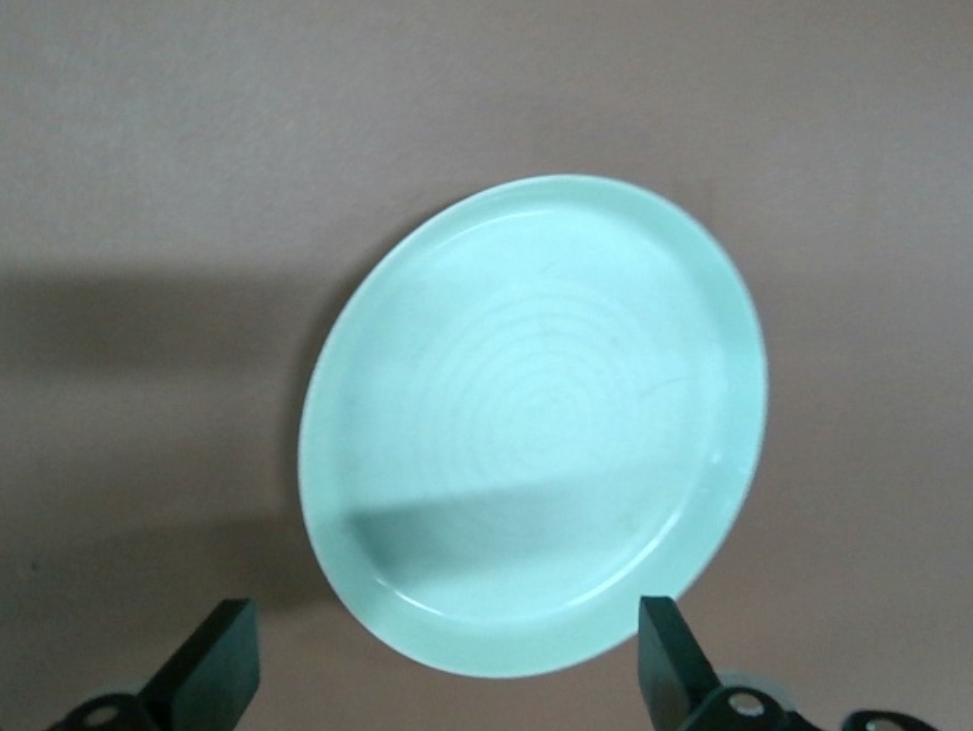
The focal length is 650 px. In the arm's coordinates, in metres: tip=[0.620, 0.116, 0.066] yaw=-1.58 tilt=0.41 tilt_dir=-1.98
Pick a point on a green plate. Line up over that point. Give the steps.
Green plate: pixel (534, 422)
Where the gripper would land: (383, 499)
Offset right in the picture ≈ 0.060 m
Offset up in the picture ≈ 0.020 m
Picture right, in the arm's axes = (cos(yaw), sin(yaw)) = (cos(-1.58), sin(-1.58)) = (-0.009, -1.000)
Picture up, in the arm's axes = (-sin(yaw), cos(yaw)) = (1.000, -0.009)
Move = offset right × picture right + offset up × picture up = 0.060 × (-0.009, -1.000) + 0.020 × (1.000, -0.009) = (0.019, -0.060) m
Target = tip + move = (0.620, 0.116) + (0.019, -0.060) = (0.639, 0.056) m
Distance to move = √(0.019² + (-0.060)²) = 0.063 m
Lined up to begin with (within 0.02 m)? 0.063 ≥ 0.02, so no
